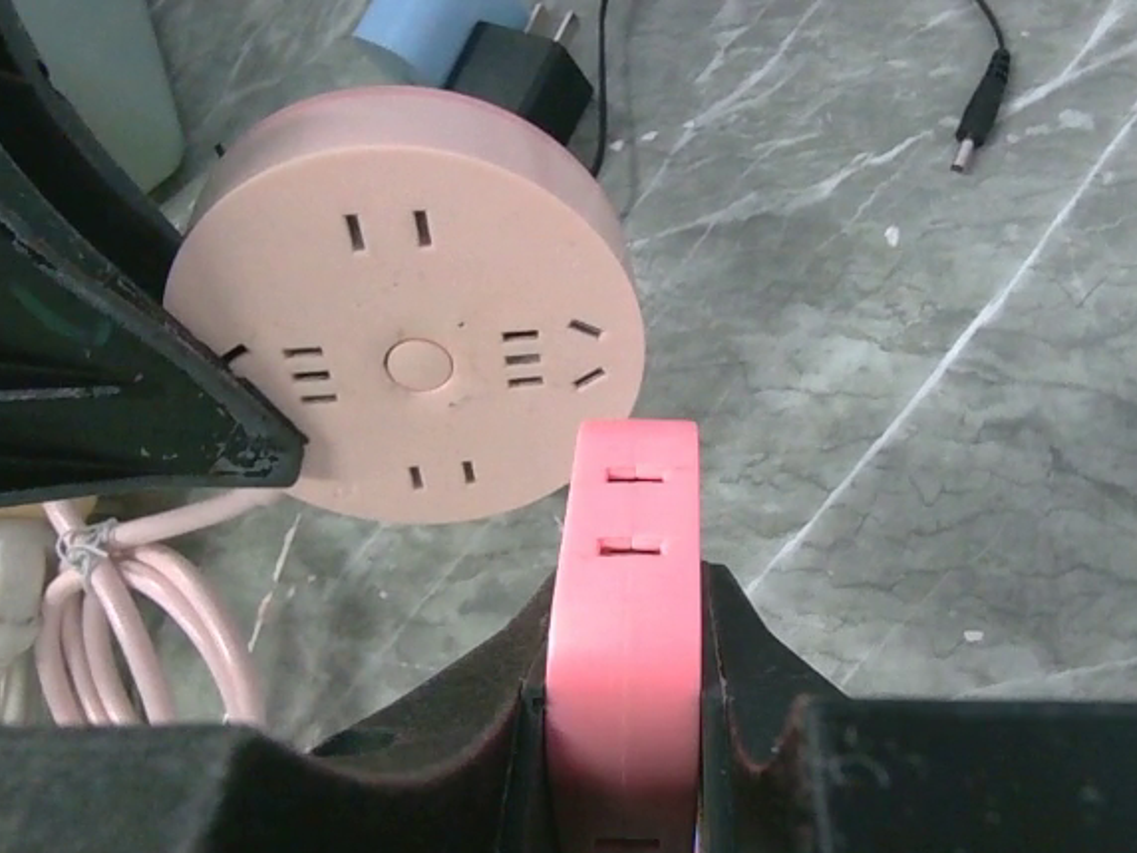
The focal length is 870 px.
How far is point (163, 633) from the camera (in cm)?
29.4
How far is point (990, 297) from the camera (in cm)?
22.3
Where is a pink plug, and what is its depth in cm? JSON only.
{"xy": [631, 508], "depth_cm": 10.6}
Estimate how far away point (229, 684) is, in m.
0.253
